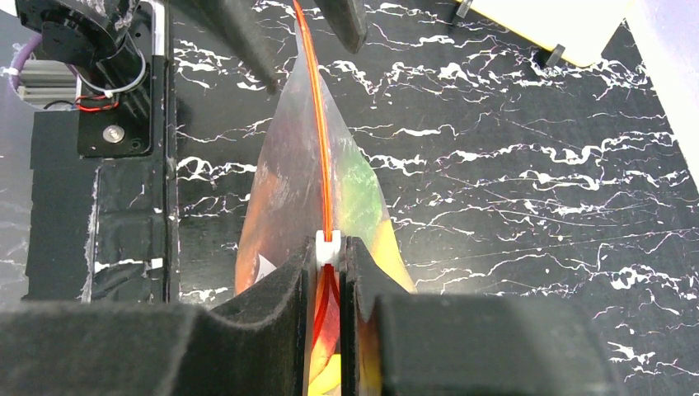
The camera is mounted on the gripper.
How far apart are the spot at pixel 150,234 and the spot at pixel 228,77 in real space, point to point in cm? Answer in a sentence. Between the spot at pixel 150,234 and the spot at pixel 228,77, the distance is 20.0 centimetres.
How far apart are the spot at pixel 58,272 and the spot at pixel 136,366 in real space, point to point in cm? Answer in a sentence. Between the spot at pixel 58,272 and the spot at pixel 136,366, the distance is 39.7 centimetres.
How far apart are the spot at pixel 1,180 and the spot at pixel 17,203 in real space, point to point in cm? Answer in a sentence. Between the spot at pixel 1,180 and the spot at pixel 17,203, the distance is 2.9 centimetres.
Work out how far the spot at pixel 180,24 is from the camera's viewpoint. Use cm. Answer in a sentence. From the viewpoint of this photo, the spot at pixel 180,24 is 42.9 centimetres away.
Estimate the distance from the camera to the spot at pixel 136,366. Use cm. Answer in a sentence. The spot at pixel 136,366 appears at a camera distance of 2.9 centimetres.
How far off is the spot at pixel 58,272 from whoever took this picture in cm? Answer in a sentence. Seen from the camera, the spot at pixel 58,272 lies at a depth of 32.9 centimetres.
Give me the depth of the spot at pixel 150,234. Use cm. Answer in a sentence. In this image, the depth of the spot at pixel 150,234 is roughly 35.7 centimetres.
